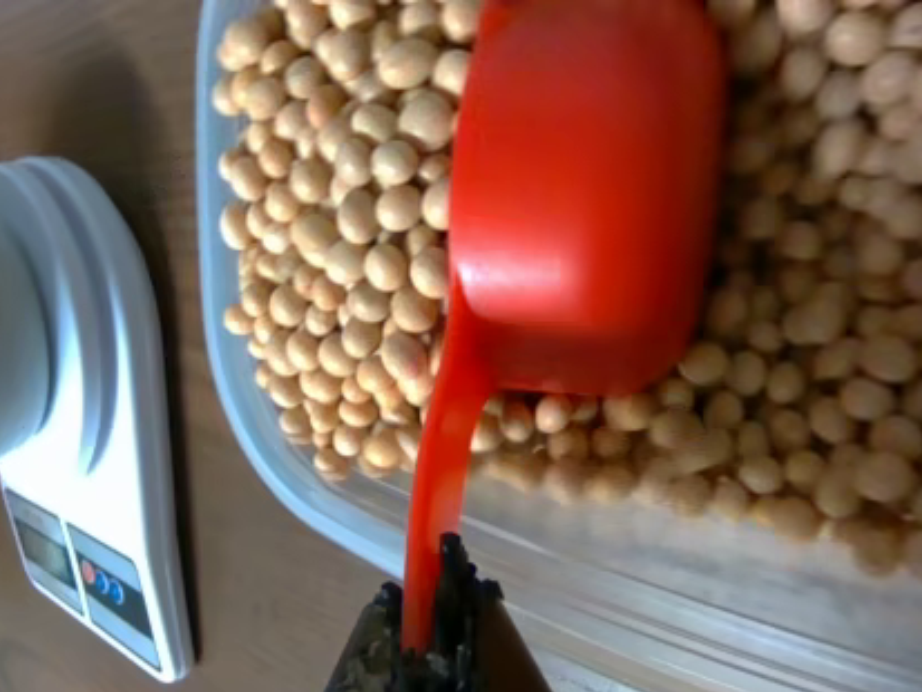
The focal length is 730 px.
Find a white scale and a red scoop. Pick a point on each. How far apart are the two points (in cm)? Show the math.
White scale: at (88, 487), depth ≈ 30.7 cm
Red scoop: at (612, 99), depth ≈ 8.6 cm
Difference in the image plane ≈ 17.7 cm
Depth difference = 30.7 - 8.6 = 22.1 cm
Straight-line distance = √(difference in the image plane² + depth difference²) = √(17.7² + 22.1²) = 28.3 cm
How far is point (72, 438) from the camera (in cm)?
27.9
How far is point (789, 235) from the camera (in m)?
0.097
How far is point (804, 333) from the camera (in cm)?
9.7
